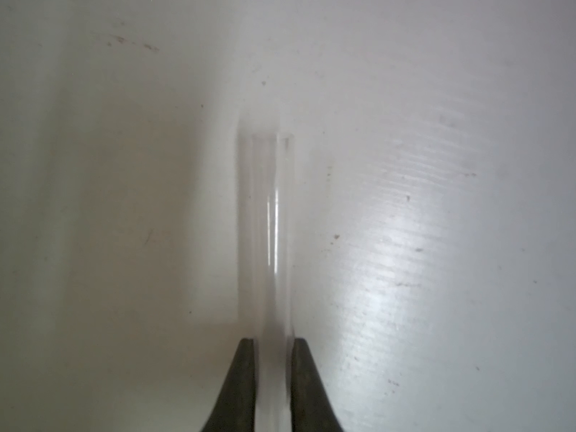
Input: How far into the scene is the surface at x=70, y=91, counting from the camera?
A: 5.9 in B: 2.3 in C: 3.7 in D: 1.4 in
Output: C
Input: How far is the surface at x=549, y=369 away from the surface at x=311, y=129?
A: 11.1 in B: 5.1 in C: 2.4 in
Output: B
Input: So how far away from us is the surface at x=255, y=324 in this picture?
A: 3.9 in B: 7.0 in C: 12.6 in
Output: A
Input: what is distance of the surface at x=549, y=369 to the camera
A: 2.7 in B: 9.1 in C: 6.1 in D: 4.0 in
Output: D
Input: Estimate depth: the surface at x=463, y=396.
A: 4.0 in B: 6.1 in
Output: A
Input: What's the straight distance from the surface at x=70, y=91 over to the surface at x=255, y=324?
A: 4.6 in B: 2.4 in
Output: A
